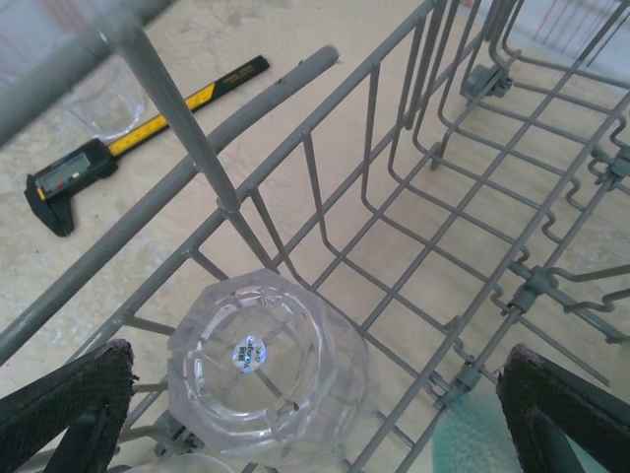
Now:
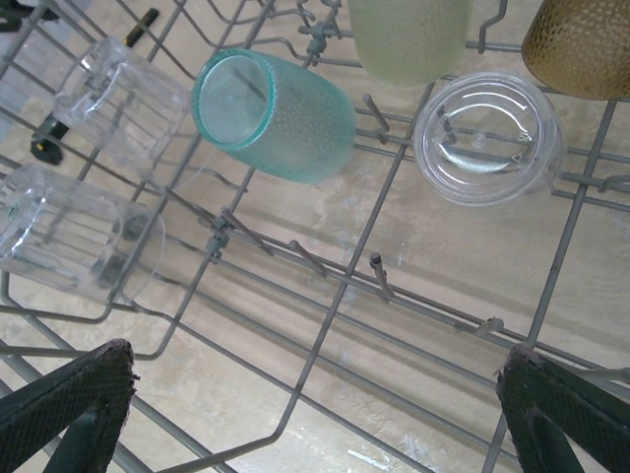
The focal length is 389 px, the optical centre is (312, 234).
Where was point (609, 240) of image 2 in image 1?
out of view
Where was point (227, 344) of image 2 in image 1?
out of view
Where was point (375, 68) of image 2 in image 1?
out of view
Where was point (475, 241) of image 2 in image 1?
out of view
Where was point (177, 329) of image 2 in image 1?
out of view
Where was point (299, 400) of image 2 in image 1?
out of view
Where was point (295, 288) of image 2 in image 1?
out of view
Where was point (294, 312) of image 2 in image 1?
out of view
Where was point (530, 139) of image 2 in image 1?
out of view
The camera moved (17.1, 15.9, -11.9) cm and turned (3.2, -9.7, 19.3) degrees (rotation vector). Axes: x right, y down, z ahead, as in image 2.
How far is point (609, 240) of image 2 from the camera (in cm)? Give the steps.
In image 1: out of view, so can't triangulate
Estimated depth ~ 23.5 cm
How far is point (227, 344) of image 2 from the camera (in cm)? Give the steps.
In image 1: out of view, so can't triangulate
Estimated depth ~ 30.2 cm
